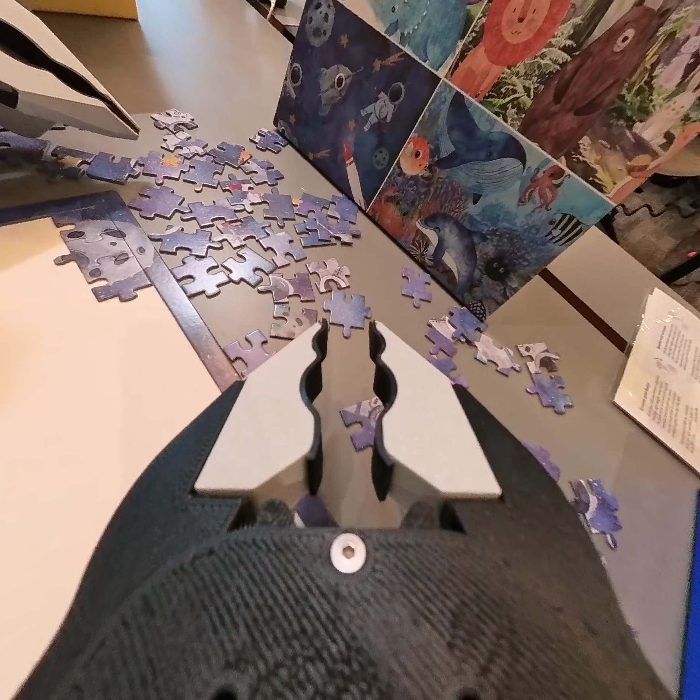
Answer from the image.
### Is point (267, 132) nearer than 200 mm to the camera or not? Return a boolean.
false

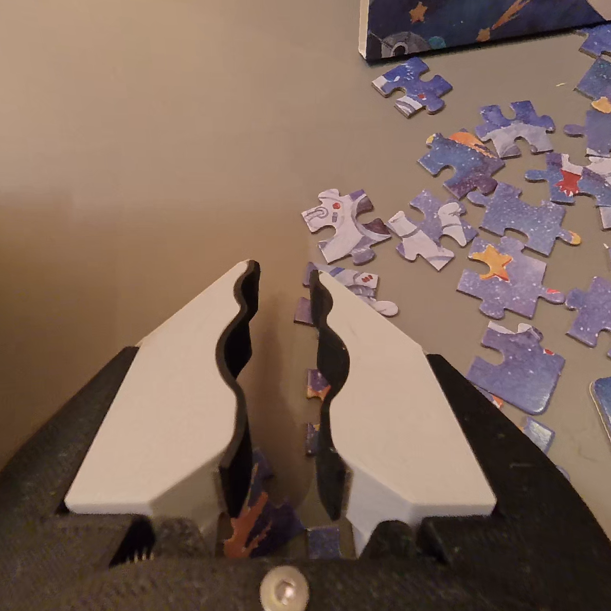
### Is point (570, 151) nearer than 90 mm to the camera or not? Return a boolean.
false

